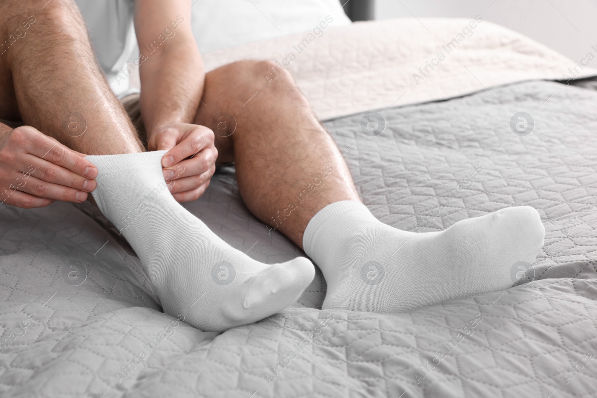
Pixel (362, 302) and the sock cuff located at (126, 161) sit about 32.1 centimeters from each other.
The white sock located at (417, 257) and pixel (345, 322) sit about 12.2 centimeters from each other.
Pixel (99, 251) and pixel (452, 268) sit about 42.8 centimeters from each other.
